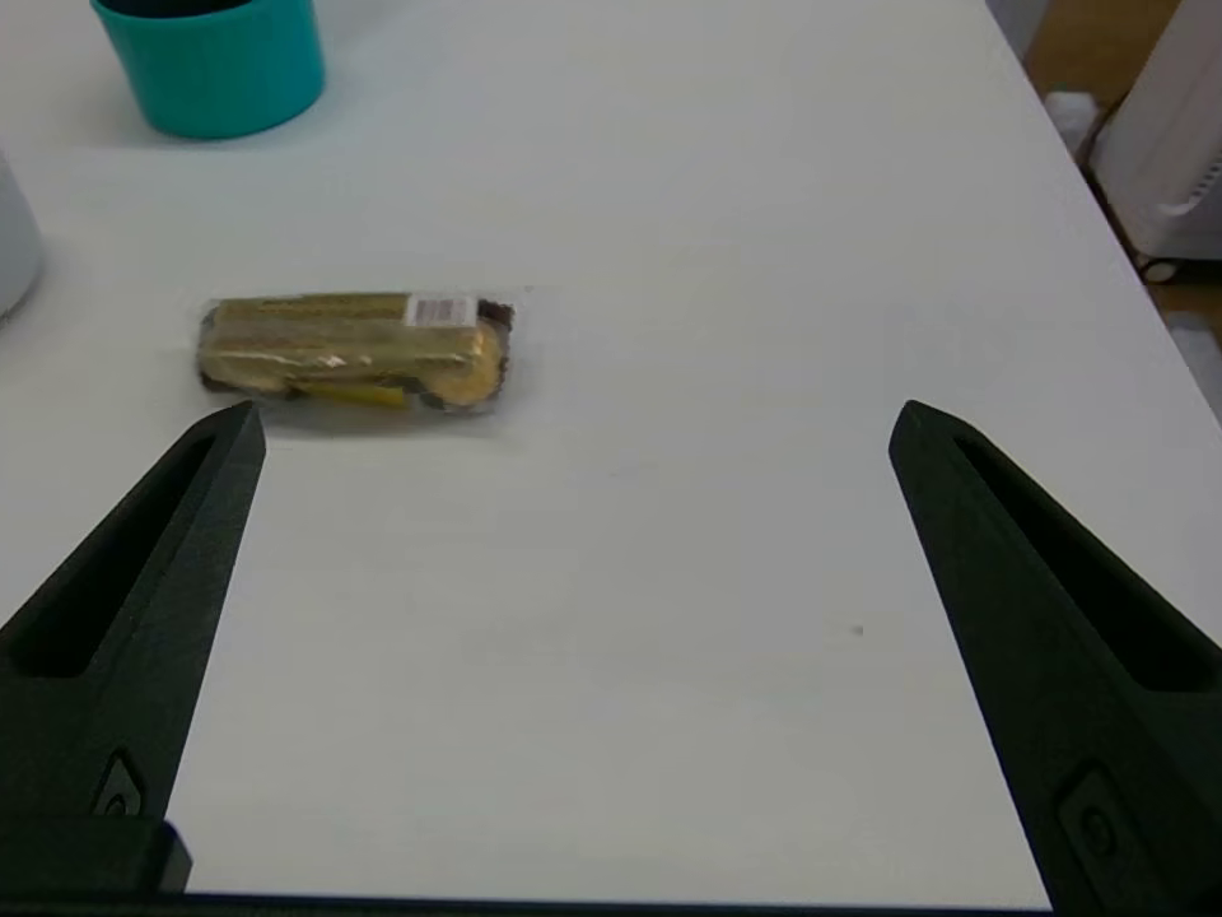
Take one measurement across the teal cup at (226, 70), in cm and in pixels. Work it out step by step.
True size ~ 10.4 cm
Endpoints: (124, 70), (325, 70)
Apparent size = 325 - 124 = 201 px
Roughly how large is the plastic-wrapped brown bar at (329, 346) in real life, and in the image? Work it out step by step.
True size ~ 11.3 cm
Endpoints: (198, 339), (508, 357)
Apparent size = sqrt((508 - 198)**2 + (357 - 339)**2) = 311 px
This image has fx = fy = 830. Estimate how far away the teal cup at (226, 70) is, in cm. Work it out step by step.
Depth = focal length * true size / apparent size = 830 * 10.4 / 201 = 42.9 cm
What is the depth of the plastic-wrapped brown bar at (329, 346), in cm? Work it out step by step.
Depth = focal length * true size / apparent size = 830 * 11.3 / 311 = 30.2 cm
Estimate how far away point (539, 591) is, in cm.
26.5
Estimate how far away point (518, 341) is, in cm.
33.8
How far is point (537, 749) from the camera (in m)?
0.234
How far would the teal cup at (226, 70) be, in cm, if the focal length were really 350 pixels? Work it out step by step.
Depth = focal length * true size / apparent size = 350 * 10.4 / 201 = 18.1 cm
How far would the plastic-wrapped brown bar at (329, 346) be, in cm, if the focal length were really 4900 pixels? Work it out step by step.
Depth = focal length * true size / apparent size = 4900 * 11.3 / 311 = 178.0 cm
